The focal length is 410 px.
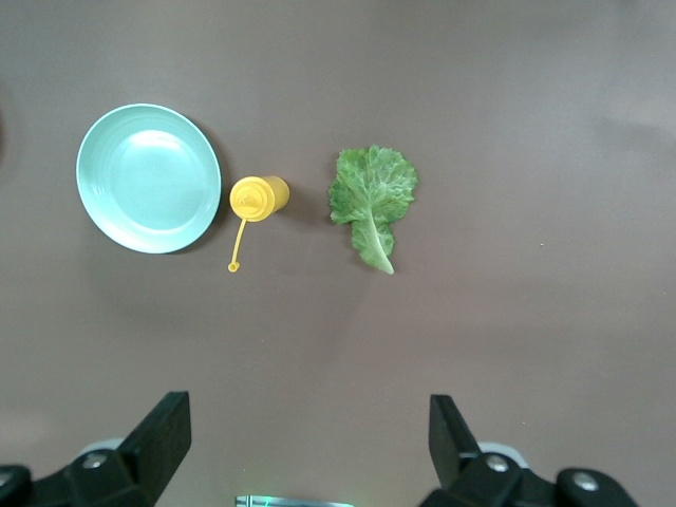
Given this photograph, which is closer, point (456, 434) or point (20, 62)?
point (456, 434)

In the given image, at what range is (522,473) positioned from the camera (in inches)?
3.98

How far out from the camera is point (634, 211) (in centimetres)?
55.9

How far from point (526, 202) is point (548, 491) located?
1.712ft

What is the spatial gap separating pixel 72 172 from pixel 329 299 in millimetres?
408

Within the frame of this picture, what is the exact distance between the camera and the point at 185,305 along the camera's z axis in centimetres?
61.1

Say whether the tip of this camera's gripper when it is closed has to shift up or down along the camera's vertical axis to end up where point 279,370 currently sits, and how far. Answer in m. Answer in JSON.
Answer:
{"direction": "down", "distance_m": 0.117}

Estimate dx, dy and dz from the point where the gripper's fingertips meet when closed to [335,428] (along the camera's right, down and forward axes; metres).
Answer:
(0.003, 0.214, 0.480)

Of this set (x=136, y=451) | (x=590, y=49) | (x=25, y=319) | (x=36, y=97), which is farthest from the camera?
(x=25, y=319)

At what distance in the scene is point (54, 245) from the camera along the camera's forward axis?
599mm

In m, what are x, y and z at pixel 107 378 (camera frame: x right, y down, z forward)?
(-0.369, 0.195, 0.641)

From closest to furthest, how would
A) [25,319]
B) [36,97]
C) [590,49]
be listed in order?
[590,49], [36,97], [25,319]

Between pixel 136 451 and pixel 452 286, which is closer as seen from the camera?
pixel 136 451

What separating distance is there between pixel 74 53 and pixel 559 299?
754 millimetres

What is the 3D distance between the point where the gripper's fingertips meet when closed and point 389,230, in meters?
0.426

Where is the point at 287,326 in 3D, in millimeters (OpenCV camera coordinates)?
(-79, 107, 612)

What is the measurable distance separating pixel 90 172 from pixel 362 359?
0.468 m

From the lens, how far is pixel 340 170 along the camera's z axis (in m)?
0.541

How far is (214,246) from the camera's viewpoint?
0.590 m

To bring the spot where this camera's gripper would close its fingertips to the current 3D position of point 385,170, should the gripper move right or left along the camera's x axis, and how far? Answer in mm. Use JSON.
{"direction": "right", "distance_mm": 70}

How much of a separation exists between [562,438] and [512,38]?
591 mm

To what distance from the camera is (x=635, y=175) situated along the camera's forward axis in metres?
0.549

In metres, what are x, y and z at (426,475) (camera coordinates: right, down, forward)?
(0.138, 0.357, 0.657)

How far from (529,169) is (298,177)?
31.6cm

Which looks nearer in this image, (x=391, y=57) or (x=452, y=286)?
(x=391, y=57)

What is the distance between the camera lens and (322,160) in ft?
1.839

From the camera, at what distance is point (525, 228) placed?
56.9 cm
